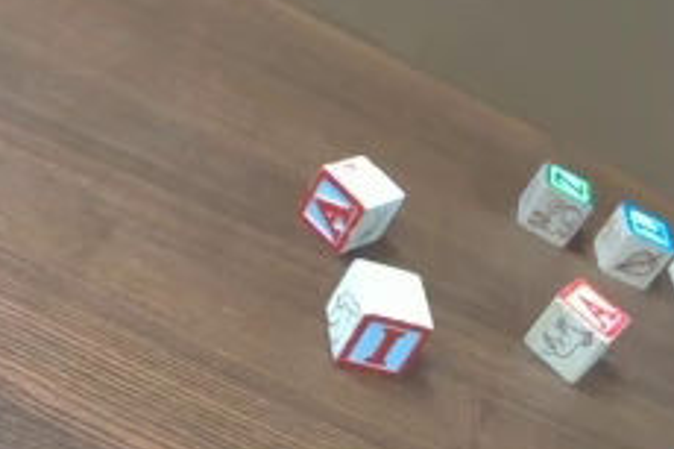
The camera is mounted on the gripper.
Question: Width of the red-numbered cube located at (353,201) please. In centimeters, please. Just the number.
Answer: 3.6

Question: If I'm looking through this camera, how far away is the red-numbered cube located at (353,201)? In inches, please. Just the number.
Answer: 16.3

